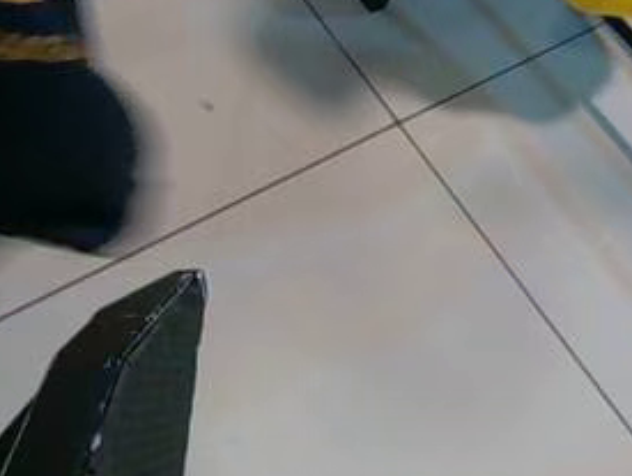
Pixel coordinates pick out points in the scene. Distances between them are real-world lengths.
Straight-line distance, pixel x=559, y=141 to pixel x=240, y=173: 0.335m.
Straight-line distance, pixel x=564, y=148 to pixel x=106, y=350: 0.903m.
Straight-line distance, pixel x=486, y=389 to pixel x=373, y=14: 0.410m.
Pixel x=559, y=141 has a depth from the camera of 0.946m.
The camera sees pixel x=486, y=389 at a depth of 0.804m.
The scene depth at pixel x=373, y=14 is 0.973m.
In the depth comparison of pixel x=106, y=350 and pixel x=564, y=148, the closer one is pixel x=106, y=350.
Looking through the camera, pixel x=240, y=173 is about 0.849m away.
